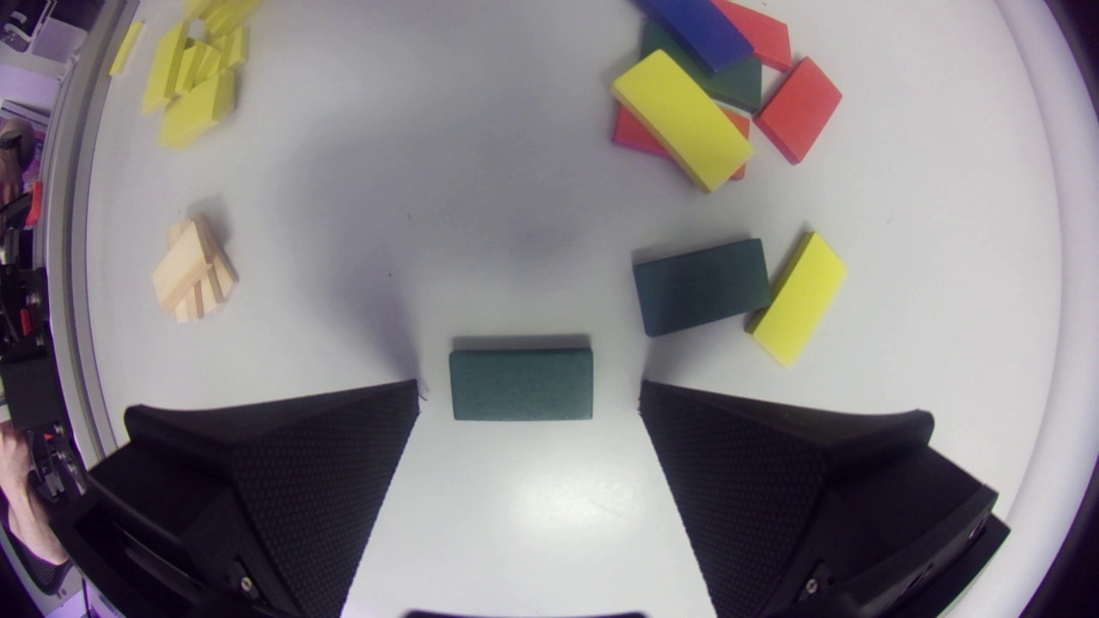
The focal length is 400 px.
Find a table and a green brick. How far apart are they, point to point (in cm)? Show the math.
Table: at (481, 172), depth ≈ 11.3 cm
Green brick: at (521, 384), depth ≈ 11.1 cm
Difference across the image ≈ 6.3 cm
Depth difference = 11.3 - 11.1 = 0.2 cm
Total distance = √(difference across the image² + depth difference²) = √(6.3² + 0.2²) = 6.3 cm
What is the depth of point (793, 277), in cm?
10.5
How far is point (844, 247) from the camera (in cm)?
10.9
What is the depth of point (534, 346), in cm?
11.6
